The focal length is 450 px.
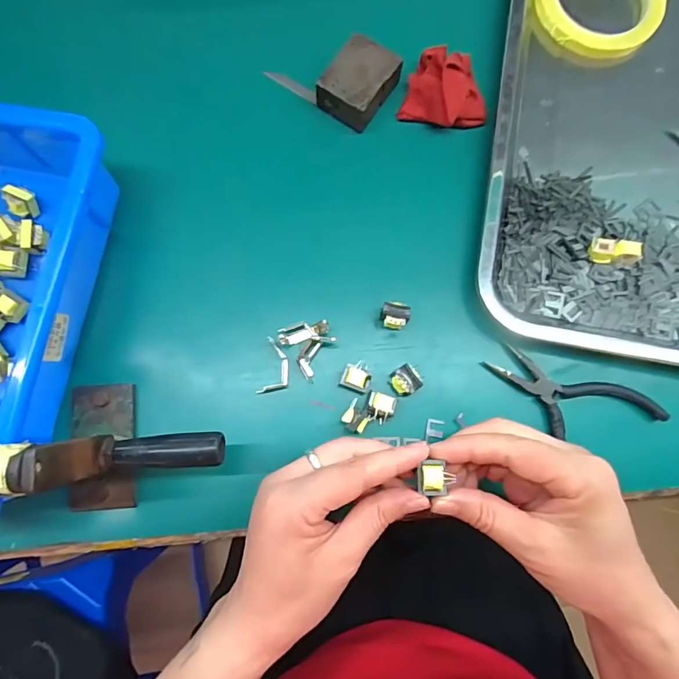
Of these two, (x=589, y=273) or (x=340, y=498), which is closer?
(x=340, y=498)

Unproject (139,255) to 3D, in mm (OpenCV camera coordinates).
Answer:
(-145, -61, 324)

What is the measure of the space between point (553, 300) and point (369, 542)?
0.709 feet

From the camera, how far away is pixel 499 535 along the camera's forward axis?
0.237 m

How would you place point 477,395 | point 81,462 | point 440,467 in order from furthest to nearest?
point 477,395 → point 440,467 → point 81,462

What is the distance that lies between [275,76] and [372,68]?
78 mm

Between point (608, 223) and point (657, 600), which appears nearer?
point (657, 600)

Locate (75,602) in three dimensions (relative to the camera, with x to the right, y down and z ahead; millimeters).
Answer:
(-324, 323, 548)

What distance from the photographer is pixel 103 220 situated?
30.7 centimetres

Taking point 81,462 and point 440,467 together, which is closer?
point 81,462

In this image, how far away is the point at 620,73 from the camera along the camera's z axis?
366 mm

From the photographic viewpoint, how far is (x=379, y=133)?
34.6 centimetres

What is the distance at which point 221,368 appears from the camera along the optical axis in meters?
0.314

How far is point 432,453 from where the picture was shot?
249 mm

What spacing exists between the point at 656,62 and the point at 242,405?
0.429 m

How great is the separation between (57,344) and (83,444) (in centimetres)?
9.5

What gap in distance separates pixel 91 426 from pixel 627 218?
418 mm

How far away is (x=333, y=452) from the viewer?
0.254 meters

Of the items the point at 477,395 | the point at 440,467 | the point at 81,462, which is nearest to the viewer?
the point at 81,462

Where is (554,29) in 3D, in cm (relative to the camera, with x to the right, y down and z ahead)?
(17.5, -25.3, 36.4)

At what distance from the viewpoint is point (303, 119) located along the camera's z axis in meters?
0.350

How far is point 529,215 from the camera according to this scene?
1.091 feet

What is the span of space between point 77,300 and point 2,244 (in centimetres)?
6.8
